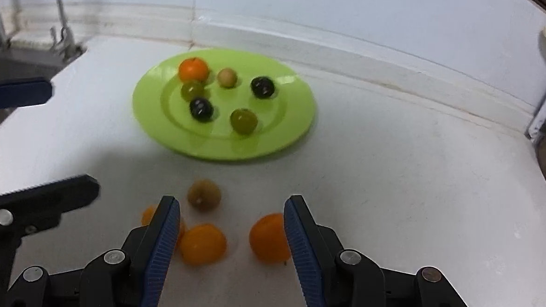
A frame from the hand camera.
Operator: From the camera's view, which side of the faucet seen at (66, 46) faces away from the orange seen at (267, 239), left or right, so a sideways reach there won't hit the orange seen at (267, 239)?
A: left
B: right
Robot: A: left
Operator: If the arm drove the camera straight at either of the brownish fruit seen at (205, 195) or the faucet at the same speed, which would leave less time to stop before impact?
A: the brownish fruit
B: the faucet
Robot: A: the brownish fruit
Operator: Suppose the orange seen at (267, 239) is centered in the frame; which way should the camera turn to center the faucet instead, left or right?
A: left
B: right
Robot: A: left
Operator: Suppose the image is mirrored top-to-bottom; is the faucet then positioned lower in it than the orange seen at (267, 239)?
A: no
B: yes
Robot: B: yes
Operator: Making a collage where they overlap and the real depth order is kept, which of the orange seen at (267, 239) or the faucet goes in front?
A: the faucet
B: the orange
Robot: B: the orange
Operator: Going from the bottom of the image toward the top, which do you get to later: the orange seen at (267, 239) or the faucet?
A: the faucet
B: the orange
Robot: A: the faucet
